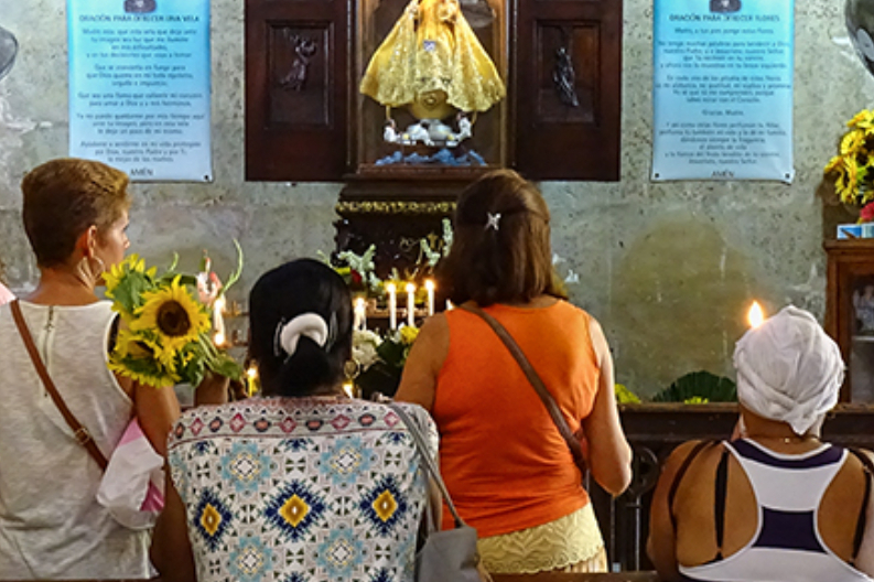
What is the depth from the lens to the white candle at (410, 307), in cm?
420.3
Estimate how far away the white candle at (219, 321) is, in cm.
339.8
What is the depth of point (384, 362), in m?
3.801
